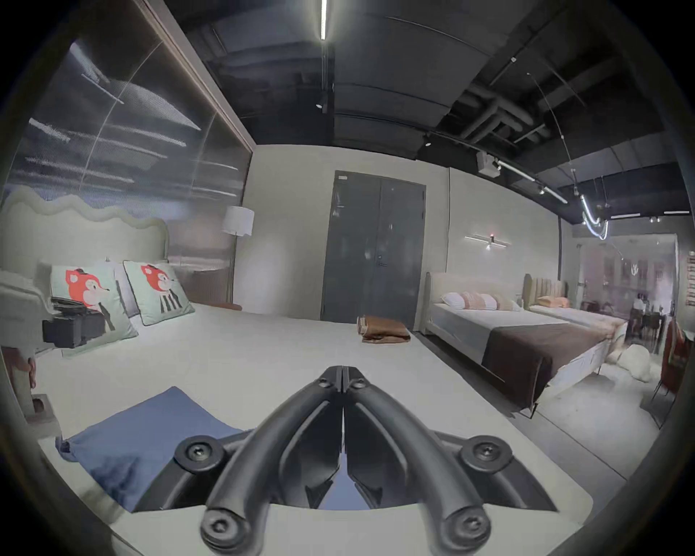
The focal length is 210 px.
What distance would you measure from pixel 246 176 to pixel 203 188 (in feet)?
3.828

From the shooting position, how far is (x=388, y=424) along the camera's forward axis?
0.063 meters

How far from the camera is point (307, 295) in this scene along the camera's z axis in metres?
2.938

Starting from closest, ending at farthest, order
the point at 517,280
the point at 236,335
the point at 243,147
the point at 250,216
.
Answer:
the point at 236,335 < the point at 250,216 < the point at 243,147 < the point at 517,280

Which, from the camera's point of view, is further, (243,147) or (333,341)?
(243,147)

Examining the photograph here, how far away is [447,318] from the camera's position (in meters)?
2.360

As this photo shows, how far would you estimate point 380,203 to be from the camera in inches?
115.87

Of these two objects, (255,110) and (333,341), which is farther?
(255,110)

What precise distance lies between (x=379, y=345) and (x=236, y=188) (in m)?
2.888

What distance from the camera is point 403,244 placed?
118.40 inches

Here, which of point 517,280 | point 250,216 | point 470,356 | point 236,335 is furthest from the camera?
point 517,280

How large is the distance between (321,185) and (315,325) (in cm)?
232.5

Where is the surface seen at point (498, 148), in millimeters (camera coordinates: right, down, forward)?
(3091, -2665, 2885)

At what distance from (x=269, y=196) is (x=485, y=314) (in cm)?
338.6

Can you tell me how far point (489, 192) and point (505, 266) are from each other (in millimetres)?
1415

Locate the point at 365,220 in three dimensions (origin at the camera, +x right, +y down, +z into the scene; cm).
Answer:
(26.3, -86.0, 294.5)

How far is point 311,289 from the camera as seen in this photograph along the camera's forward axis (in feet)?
9.640

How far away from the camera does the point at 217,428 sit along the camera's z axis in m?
0.316

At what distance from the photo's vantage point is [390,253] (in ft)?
9.849

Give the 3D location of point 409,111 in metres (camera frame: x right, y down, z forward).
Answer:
(0.726, -1.977, 1.829)

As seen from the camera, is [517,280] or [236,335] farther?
[517,280]

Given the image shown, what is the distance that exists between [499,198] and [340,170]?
301.5cm

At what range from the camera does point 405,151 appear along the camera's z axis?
2.750m
